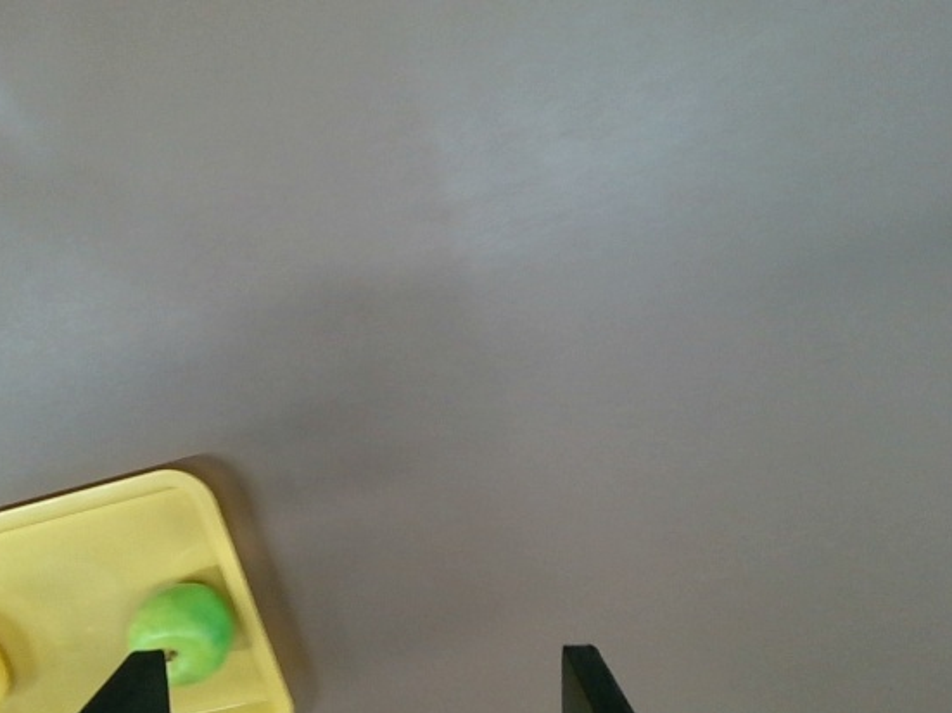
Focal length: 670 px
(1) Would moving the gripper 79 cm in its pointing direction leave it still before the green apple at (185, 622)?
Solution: no
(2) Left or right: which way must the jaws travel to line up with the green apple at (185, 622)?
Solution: left
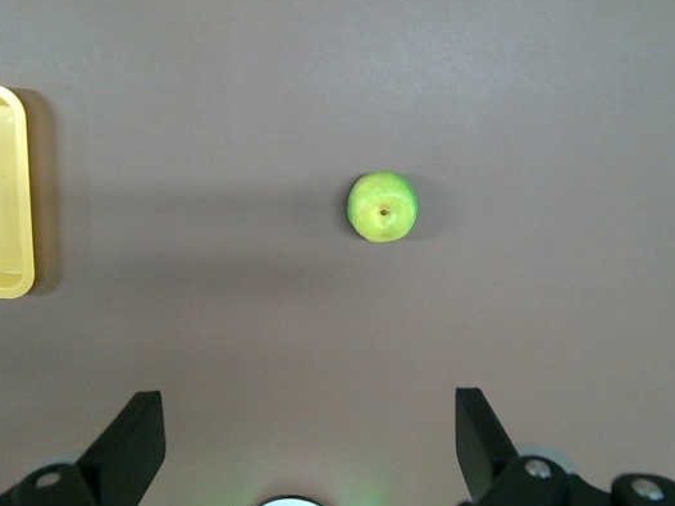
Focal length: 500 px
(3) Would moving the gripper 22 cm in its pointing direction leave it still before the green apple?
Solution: yes
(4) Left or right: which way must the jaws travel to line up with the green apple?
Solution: right
